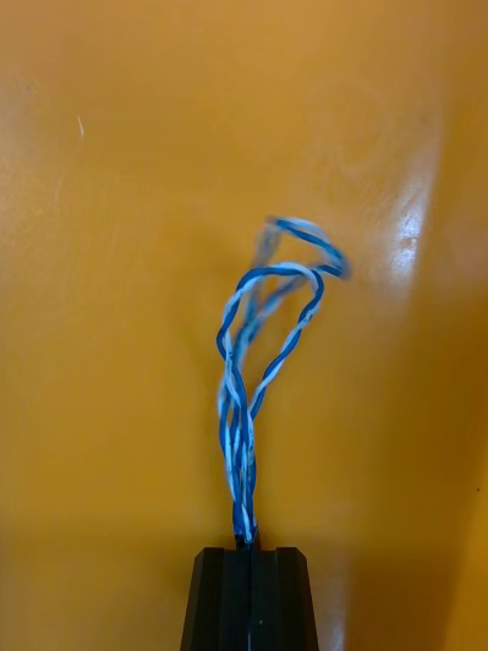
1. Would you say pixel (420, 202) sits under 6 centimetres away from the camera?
No.
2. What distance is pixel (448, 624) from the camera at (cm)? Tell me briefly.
In camera coordinates, pixel (448, 624) has a depth of 11.2 centimetres.
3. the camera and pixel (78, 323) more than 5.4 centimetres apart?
Yes.
